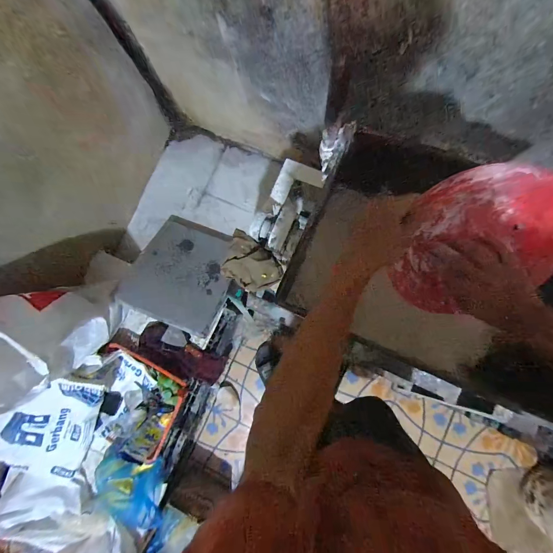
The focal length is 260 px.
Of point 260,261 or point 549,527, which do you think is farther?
point 549,527

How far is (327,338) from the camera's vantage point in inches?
49.17

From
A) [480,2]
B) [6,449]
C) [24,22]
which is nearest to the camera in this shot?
[480,2]

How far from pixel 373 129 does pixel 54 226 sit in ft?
4.490

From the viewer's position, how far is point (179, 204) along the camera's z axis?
145.9 cm

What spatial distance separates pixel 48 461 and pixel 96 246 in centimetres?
92.9

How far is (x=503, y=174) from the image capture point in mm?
301

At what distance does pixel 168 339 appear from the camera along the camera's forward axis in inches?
46.89

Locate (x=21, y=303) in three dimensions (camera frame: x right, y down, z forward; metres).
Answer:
(-0.930, 0.098, 0.955)

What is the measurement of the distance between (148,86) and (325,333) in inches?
55.20

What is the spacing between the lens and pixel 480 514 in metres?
1.139

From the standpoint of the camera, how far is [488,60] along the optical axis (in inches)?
22.70

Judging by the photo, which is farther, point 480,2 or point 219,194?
point 219,194

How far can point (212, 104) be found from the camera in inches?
47.33

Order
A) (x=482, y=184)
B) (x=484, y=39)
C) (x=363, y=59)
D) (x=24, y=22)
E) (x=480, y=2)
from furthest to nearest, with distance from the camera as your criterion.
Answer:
1. (x=24, y=22)
2. (x=363, y=59)
3. (x=484, y=39)
4. (x=480, y=2)
5. (x=482, y=184)

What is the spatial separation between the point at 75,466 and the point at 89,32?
1.683 metres

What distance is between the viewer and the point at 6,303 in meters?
0.911

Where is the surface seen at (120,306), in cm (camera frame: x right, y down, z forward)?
(-69.2, 13.4, 116.0)

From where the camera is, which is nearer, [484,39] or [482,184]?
[482,184]

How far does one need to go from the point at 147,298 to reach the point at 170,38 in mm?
985

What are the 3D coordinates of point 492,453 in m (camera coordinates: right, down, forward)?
(0.950, 0.775, 1.151)

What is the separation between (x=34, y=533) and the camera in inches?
43.93

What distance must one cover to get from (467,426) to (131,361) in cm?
150.6
